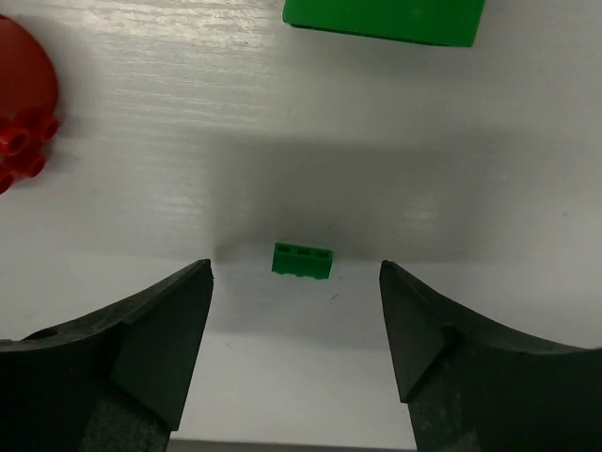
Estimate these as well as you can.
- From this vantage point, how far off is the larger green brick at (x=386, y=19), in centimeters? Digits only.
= 8.8
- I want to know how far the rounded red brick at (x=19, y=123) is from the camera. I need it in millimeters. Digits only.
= 112
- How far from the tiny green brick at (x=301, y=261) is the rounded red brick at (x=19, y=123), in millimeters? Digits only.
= 104
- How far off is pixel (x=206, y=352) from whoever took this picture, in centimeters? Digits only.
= 18.1
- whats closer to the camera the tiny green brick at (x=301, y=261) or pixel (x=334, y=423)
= tiny green brick at (x=301, y=261)
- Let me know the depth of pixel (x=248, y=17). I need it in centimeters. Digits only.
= 11.6
